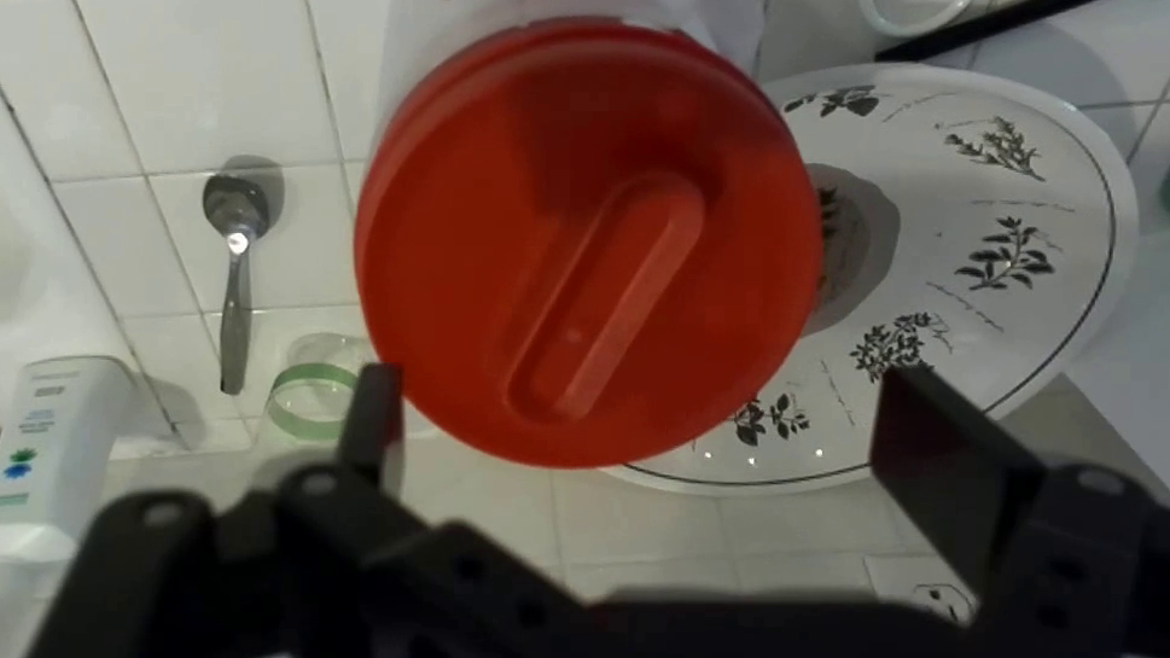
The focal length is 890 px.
Q1. Which has fewer pixel columns between it and the image's left edge: the white bottle at column 24, row 519 or the lid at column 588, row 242?
[1] the white bottle [2] the lid
A1. 1

Q2. Which way must the camera pan, left or right, for the white bottle at column 24, row 519 to arrive at the middle of the frame?
[1] left [2] right
A2. 1

Q3. Would `dist(the white bottle at column 24, row 519) < dist(the lid)` evaluate to true, with dist measured from the camera?
[1] no [2] yes
A3. 1

Q4. If they were exactly equal in size, which would fill less of the frame: the white bottle at column 24, row 519 or the lid?
[1] the white bottle [2] the lid
A4. 1

